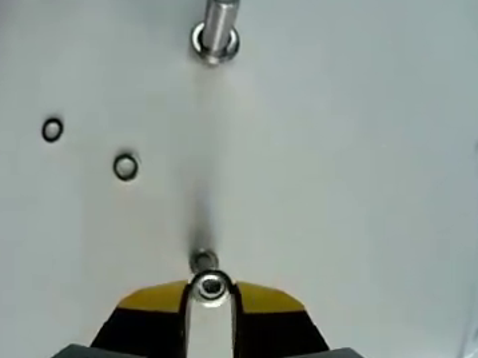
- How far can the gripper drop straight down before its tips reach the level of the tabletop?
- The tips are 55 millimeters up.
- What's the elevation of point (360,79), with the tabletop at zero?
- It's 0 millimeters up.
